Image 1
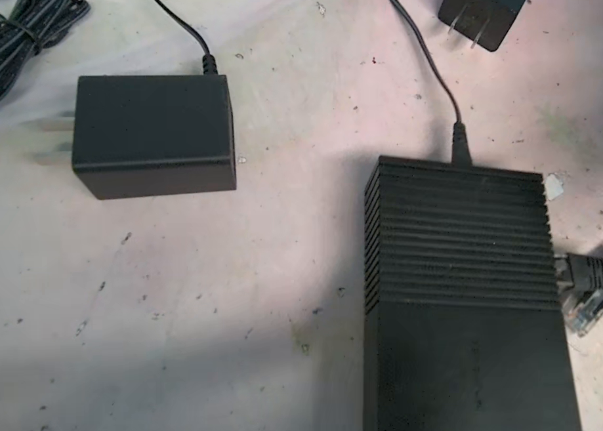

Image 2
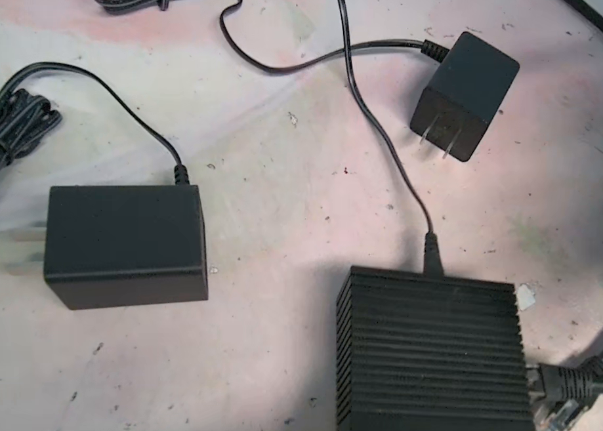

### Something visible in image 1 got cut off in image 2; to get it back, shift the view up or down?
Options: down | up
down

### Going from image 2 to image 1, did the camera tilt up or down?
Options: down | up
down

